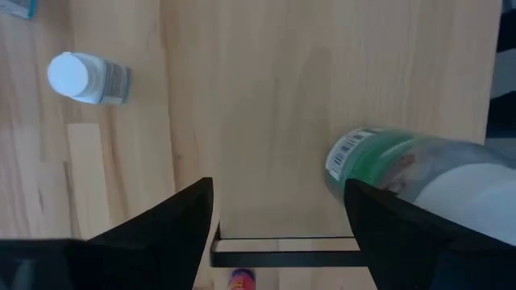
The gripper needs to line up with the white-capped bottle near 89,79; what side-to-side move does that take? Round it. Write numbers in words.
Answer:
left: eighteen centimetres
For the white cap near 67,71, give the up-or-down offset from the gripper's boresight in the wrist image. Round it. Write numbers in words.
Answer:
up: four centimetres
up or down in the picture so the gripper points at the white-capped bottle near 89,79
Answer:
up
In order to align with the white cap near 67,71, should the arm translate left or right?
Answer:
left
What forward distance along the tool axis separates the fingertips from the white-capped bottle near 89,79? Round it. Write numbers in words.
Answer:
sixteen centimetres
